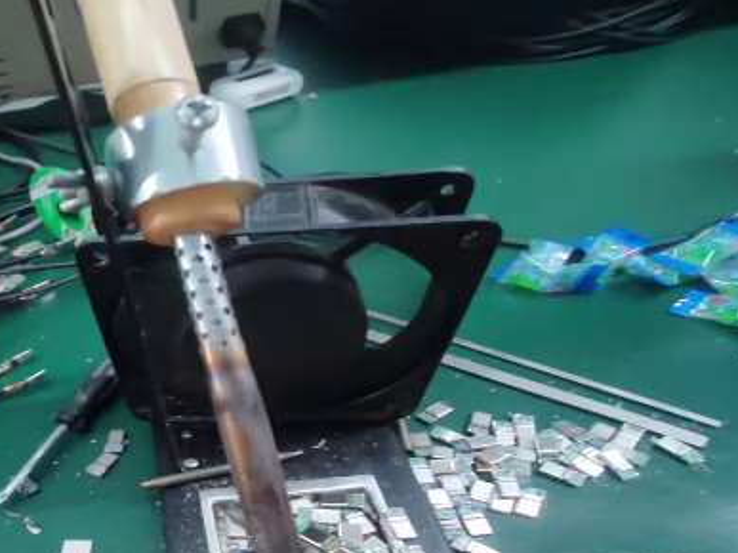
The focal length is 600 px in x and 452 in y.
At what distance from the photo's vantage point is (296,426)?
0.842 ft

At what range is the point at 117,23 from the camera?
0.496 ft

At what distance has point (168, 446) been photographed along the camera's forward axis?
23.7 centimetres

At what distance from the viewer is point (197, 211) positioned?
143mm

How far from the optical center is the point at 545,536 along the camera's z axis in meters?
0.235

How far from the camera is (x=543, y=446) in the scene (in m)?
0.277

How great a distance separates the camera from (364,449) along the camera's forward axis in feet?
0.824

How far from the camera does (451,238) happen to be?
0.655 feet

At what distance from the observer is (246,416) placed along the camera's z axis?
135 mm
